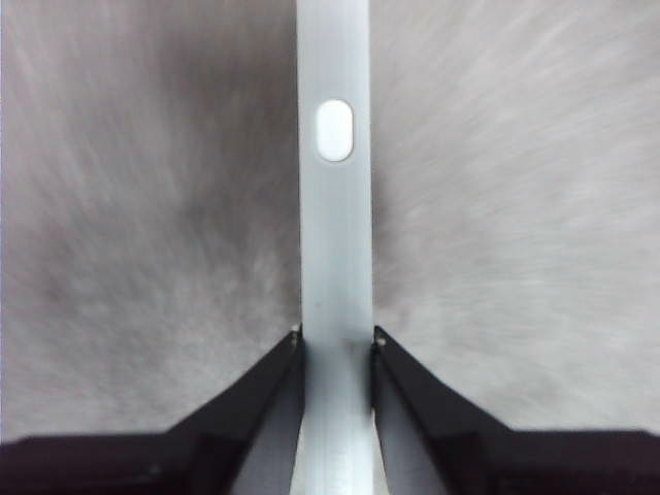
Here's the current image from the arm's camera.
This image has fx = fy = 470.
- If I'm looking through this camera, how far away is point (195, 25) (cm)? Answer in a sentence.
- From where the picture was taken, point (195, 25) is about 21.4 cm away.
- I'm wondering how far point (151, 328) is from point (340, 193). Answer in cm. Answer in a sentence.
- Measured in 3D, the distance from point (340, 193) to point (151, 328) is 11.9 cm.
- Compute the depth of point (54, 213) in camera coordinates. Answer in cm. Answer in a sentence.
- From where the picture was taken, point (54, 213) is about 19.3 cm away.
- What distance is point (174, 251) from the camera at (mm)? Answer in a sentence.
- Along the camera's viewing axis, point (174, 251) is 199 mm out.
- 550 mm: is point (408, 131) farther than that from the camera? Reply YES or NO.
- NO
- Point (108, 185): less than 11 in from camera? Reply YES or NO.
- YES
